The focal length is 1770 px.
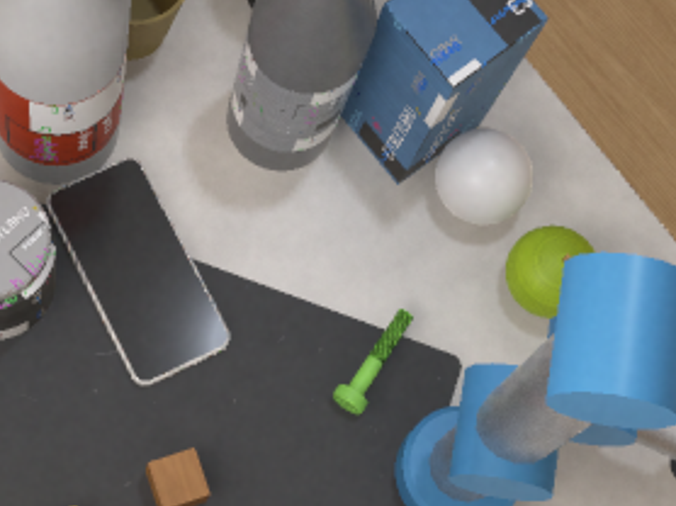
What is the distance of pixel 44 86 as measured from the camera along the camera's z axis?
1037 millimetres

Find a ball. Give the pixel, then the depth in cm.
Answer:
[485, 176], 119.3 cm

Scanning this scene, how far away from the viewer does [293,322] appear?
120.9 centimetres

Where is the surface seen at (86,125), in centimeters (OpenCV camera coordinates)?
(-16.0, -8.1, 111.6)

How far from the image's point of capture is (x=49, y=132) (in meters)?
1.113

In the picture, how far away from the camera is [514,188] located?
47.23 inches

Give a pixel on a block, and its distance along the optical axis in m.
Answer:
[178,482], 1.136 m

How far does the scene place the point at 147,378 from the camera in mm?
1175

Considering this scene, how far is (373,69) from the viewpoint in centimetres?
115.6

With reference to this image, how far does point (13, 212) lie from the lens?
1090 mm

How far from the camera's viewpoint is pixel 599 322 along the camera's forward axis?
808 mm

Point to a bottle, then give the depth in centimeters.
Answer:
(305,47), 104.9 centimeters
